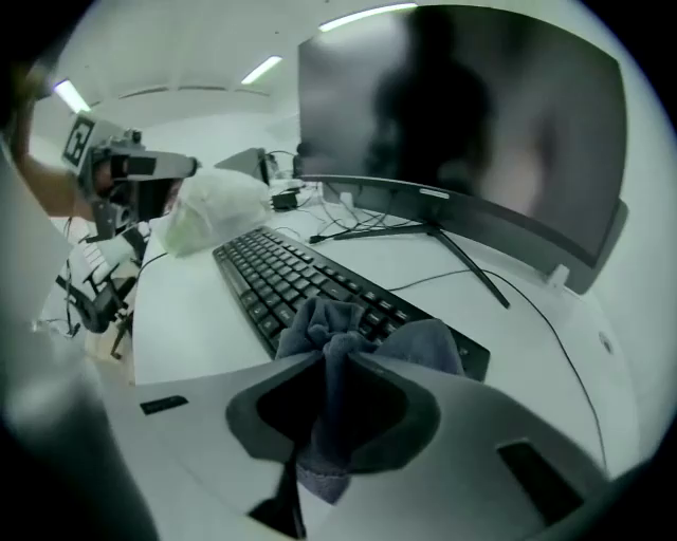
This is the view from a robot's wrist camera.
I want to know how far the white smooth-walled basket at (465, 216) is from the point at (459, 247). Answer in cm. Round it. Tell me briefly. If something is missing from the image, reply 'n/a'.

n/a

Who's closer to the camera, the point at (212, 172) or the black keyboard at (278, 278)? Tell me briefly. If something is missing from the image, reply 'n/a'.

The black keyboard at (278, 278) is closer to the camera.

